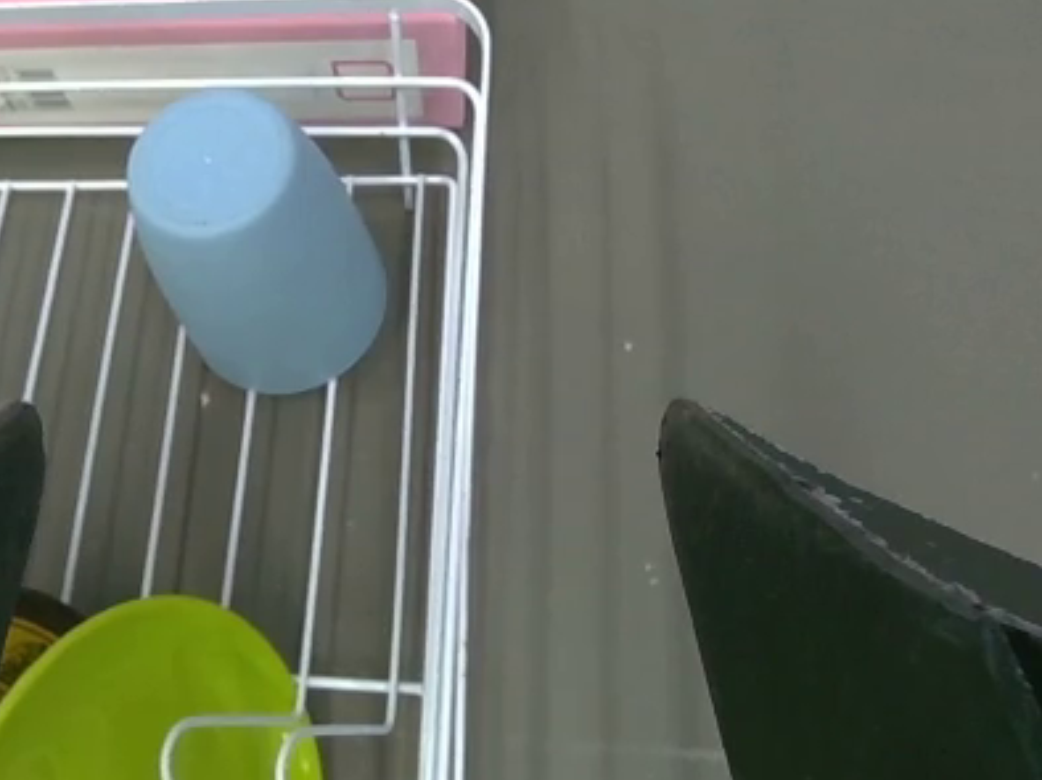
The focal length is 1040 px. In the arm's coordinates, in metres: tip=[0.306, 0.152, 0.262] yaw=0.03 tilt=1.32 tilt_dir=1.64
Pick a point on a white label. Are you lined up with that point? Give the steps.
White label: pixel (313, 59)
Where the gripper would land if lowered straight down: (447, 634)
Offset right in the image: about -0.044 m
Offset up in the image: about 0.207 m
Image right, in the arm's axes = (cos(yaw), sin(yaw)) = (cos(0.03), sin(0.03)) = (1.000, 0.030)
Image up, in the arm's axes = (-sin(yaw), cos(yaw)) = (-0.030, 1.000)
Move = offset right * image right + offset up * image up = -0.044 * (1.000, 0.030) + 0.207 * (-0.030, 1.000) = (-0.050, 0.206) m
Goal = tip + move = (0.306, 0.152) + (-0.050, 0.206) = (0.256, 0.358) m
Distance to move = sqrt((-0.050)^2 + 0.206^2) = 0.212 m
Lined up (within 0.02 m)? 0.212 >= 0.02, so no
